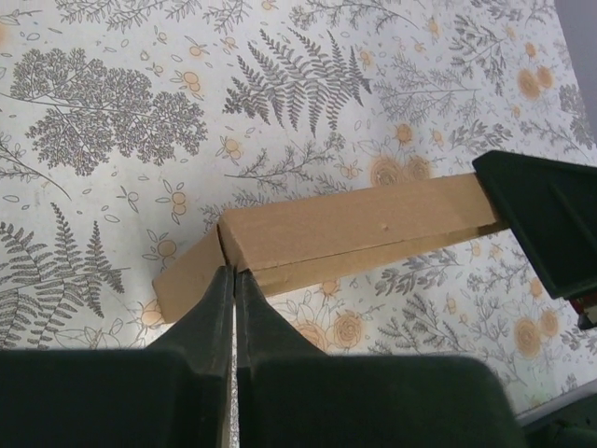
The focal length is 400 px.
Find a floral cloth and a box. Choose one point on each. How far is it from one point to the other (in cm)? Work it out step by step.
Floral cloth: at (67, 125), depth ≈ 26.3 cm
Box: at (306, 242), depth ≈ 15.8 cm
Gap across the image ≈ 15.9 cm
Depth gap = 26.3 − 15.8 = 10.5 cm
Total distance = √(gap across the image² + depth gap²) = √(15.9² + 10.5²) = 19.1 cm
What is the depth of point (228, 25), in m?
0.329
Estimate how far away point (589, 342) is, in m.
0.438
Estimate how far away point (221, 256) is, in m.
0.162
